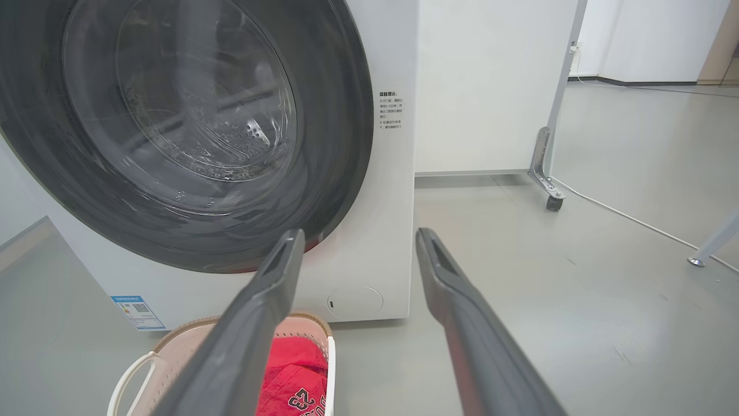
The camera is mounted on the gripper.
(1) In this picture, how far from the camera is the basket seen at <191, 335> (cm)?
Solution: about 48.0 centimetres
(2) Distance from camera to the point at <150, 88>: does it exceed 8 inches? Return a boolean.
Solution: true
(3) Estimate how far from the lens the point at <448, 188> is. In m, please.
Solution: about 1.176 metres
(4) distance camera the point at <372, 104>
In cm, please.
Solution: about 35.3 centimetres
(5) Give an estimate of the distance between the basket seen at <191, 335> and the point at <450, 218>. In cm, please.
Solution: about 80.6 centimetres
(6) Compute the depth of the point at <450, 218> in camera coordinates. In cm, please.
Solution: about 98.7 centimetres
